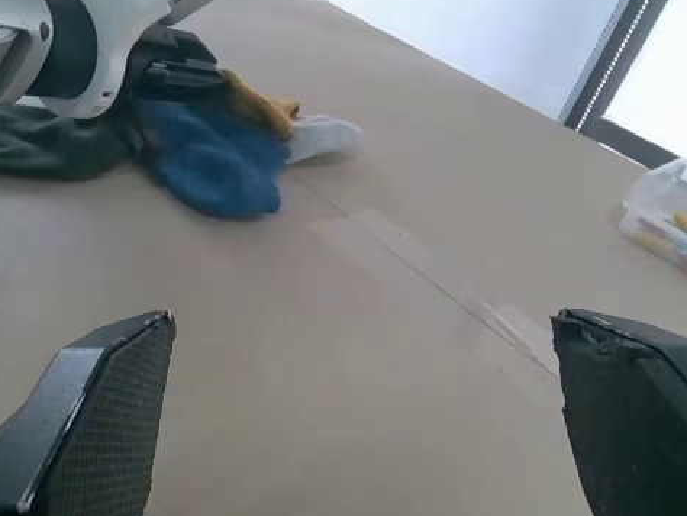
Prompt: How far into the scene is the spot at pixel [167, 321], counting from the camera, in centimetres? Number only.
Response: 9.8

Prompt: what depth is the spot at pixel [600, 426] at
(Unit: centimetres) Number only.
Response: 8.5

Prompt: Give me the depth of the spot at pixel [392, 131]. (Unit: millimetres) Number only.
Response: 498

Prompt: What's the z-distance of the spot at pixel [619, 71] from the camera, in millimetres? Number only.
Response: 739

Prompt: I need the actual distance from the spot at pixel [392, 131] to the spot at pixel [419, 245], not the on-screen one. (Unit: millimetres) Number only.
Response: 171

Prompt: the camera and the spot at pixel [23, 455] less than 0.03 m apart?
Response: No

